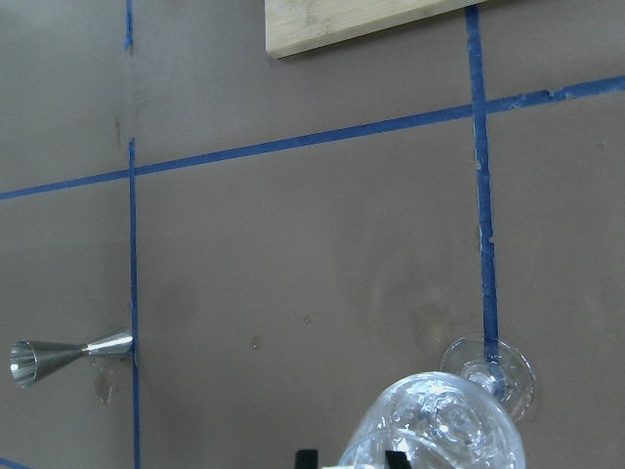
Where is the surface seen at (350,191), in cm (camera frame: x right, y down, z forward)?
(3.3, -3.7, 40.6)

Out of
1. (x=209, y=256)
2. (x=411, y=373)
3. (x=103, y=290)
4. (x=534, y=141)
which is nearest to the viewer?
(x=534, y=141)

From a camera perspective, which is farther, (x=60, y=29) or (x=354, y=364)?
(x=60, y=29)

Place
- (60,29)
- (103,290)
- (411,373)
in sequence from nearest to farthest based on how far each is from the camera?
(411,373) → (103,290) → (60,29)

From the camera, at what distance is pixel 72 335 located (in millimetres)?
595

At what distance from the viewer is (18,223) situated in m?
0.67

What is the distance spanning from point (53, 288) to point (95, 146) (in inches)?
8.15

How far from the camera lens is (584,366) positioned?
31.5cm

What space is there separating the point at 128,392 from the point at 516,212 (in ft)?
1.55

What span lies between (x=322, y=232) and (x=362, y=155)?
0.08m

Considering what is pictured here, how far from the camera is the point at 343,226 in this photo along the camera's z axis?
0.41 meters

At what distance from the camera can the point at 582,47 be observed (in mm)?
320

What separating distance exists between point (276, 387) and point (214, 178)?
22.5 centimetres

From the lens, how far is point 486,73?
1.153 feet

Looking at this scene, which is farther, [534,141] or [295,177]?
[295,177]

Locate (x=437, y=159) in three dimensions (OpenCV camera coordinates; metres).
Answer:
(0.101, -0.060, 0.369)

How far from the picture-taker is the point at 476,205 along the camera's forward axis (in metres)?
0.35

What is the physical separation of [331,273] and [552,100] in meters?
0.22

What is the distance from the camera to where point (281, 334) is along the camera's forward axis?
1.433 ft

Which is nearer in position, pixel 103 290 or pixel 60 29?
pixel 103 290

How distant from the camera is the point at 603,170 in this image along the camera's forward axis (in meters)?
0.31

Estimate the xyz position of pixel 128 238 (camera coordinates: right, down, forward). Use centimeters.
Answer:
(-22.5, 0.7, 54.8)

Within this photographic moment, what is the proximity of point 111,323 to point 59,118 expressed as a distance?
29.6 cm
